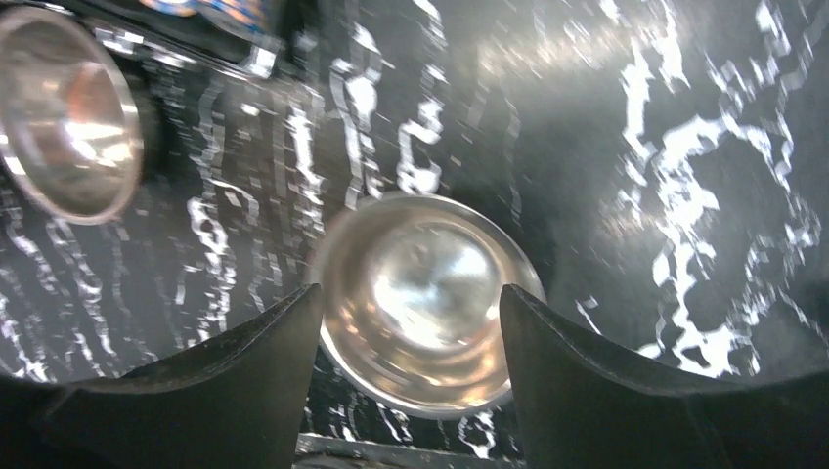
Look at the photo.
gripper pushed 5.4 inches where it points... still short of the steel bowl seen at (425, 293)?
no
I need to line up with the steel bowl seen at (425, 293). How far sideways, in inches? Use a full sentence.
The off-center distance of the steel bowl seen at (425, 293) from the gripper centerline is 0.3 inches to the right.
